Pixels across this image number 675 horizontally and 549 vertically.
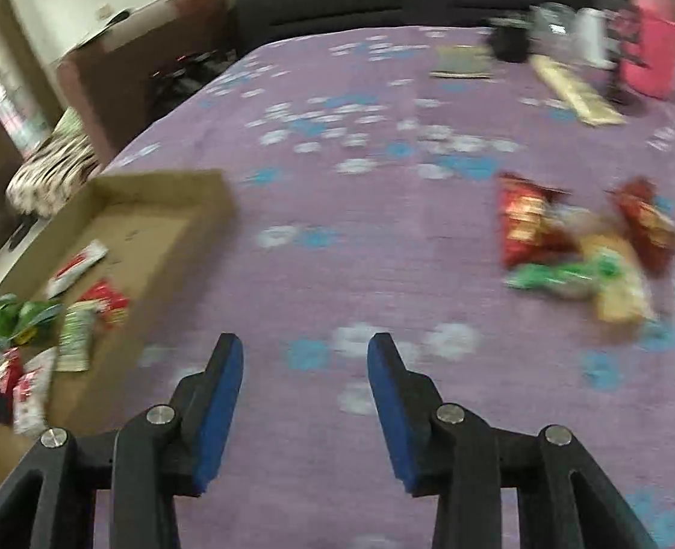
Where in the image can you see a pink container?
(654,38)

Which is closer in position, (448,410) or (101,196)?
(448,410)

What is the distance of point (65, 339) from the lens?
0.689 ft

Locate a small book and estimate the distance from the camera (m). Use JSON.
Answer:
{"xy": [462, 65], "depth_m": 0.403}

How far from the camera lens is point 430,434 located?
0.251ft

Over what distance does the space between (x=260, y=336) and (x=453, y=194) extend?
170 mm

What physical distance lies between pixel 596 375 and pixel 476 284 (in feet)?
0.300

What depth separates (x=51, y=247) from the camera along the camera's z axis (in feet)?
1.004

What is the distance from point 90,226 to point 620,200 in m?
0.481

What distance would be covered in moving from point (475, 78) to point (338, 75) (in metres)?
0.193

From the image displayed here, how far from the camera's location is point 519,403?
0.527 feet

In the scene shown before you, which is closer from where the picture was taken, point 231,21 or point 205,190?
point 205,190

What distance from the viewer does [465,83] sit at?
0.376m

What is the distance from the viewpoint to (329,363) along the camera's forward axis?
0.651 ft

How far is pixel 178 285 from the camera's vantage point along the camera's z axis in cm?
25.0

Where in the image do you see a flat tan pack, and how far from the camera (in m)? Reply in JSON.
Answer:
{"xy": [576, 89], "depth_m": 0.300}

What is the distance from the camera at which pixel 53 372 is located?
0.700 ft

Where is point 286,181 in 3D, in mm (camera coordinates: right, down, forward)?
(-44, -82, 315)

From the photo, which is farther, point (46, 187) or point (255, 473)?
point (46, 187)

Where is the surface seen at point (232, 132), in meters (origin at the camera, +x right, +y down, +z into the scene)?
(-0.122, -0.166, 0.400)
